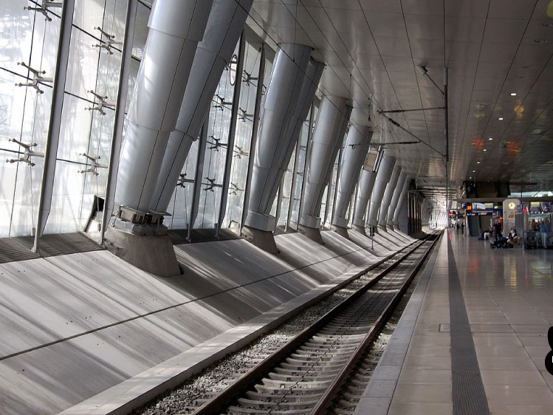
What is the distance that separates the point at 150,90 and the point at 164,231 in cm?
336

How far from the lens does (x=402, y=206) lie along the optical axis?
252 ft

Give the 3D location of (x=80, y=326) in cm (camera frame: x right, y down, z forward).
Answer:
(-301, 183, 936)

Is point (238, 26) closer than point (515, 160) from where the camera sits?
Yes

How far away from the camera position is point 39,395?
719 centimetres

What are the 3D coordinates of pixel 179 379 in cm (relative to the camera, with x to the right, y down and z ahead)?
(-135, 237, 851)

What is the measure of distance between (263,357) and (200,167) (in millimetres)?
8582

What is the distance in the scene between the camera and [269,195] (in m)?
22.3

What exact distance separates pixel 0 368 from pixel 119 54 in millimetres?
8970

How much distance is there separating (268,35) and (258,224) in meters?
6.49

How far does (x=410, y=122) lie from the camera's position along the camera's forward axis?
113 ft

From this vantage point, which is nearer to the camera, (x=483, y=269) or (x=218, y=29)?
(x=218, y=29)

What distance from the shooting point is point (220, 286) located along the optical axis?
15056mm

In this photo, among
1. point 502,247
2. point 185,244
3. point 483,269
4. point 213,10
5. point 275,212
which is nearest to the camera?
point 213,10

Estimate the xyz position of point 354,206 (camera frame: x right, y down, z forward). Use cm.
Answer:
(586, -8, 4683)

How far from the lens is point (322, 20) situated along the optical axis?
18357mm

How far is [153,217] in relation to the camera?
1376 cm

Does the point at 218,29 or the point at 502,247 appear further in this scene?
the point at 502,247

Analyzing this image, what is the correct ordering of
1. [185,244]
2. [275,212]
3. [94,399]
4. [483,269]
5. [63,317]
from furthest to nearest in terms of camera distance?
1. [275,212]
2. [483,269]
3. [185,244]
4. [63,317]
5. [94,399]

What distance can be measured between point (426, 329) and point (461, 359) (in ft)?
8.65

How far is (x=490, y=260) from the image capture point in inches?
1143

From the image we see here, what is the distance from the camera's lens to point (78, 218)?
1380 cm

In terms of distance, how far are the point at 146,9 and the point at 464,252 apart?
27371mm
